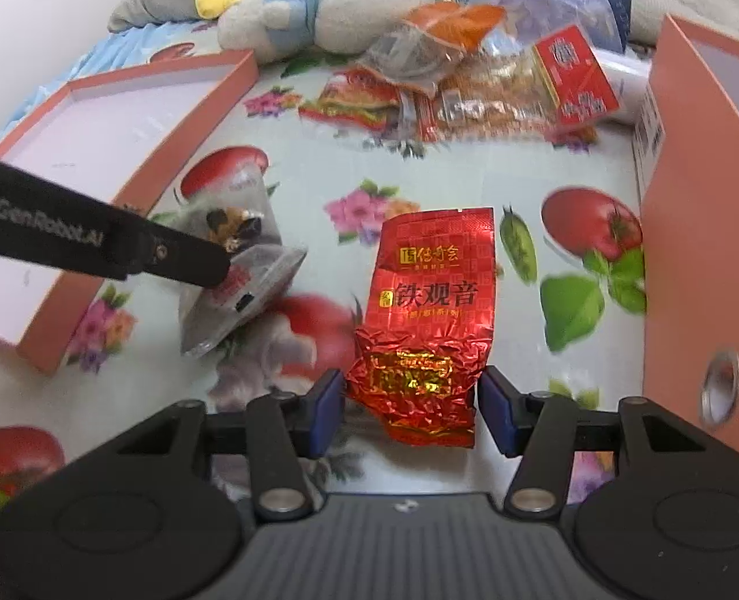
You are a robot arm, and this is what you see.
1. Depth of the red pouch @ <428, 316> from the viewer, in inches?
It's 5.9 inches away.
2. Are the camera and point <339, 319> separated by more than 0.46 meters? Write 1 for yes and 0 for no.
0
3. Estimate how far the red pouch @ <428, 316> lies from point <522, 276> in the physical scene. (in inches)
My estimate is 3.6 inches.
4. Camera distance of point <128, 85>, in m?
0.411 meters from the camera.
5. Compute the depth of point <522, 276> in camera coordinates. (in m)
0.216 meters from the camera.
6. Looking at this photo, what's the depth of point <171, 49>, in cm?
Roughly 49.0 centimeters.
